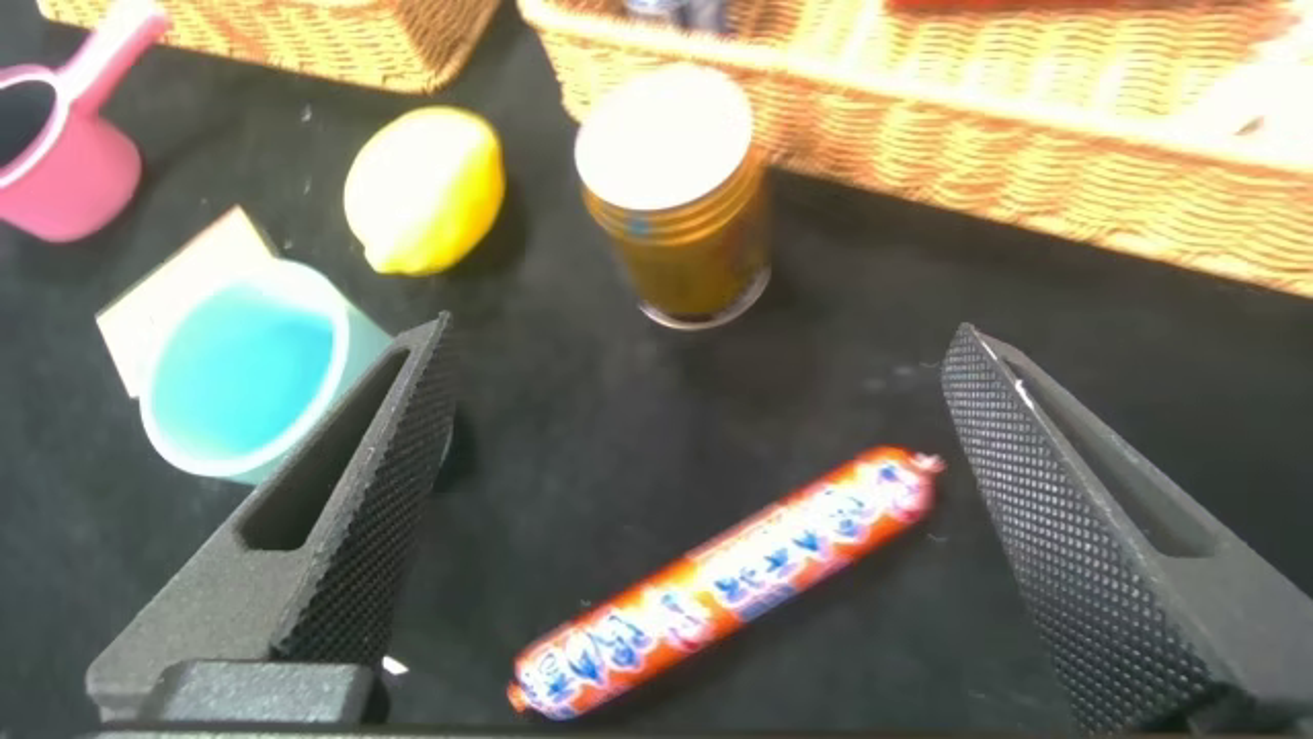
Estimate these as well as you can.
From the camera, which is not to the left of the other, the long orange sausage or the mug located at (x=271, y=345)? The long orange sausage.
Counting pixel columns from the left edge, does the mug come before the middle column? Yes.
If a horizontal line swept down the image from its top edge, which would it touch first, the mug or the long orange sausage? The mug.
